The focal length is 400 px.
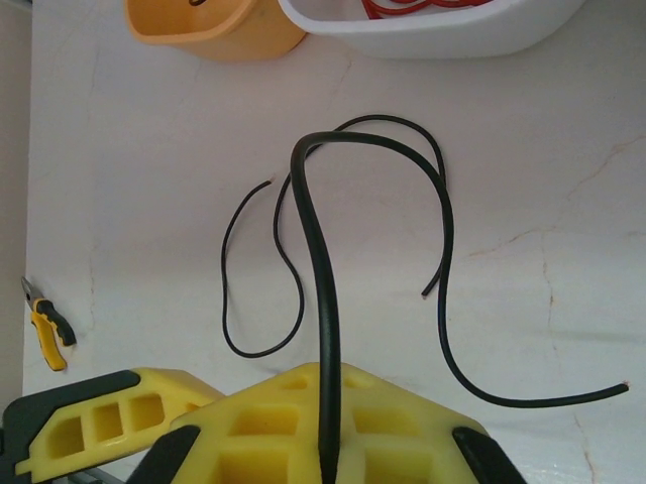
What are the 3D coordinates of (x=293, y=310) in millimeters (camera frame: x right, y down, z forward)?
(-20, 49, 283)

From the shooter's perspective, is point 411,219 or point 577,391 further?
point 411,219

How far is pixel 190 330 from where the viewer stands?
349mm

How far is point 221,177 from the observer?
33.3 centimetres

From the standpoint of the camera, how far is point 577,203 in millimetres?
187

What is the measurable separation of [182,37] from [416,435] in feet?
0.93

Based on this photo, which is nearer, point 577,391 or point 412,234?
point 577,391

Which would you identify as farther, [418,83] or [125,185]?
[125,185]

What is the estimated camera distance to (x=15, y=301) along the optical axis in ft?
1.99

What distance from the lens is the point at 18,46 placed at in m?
0.64

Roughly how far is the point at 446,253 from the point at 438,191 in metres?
0.04

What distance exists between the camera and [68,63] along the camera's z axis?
20.42 inches

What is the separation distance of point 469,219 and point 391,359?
3.73 inches

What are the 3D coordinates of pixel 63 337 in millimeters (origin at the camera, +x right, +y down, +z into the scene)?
(-305, 113, 465)

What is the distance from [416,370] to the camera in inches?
9.03

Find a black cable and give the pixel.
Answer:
(307, 207)

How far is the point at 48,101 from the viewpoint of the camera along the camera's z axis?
1.797 ft

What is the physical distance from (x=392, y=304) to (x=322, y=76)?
0.16m
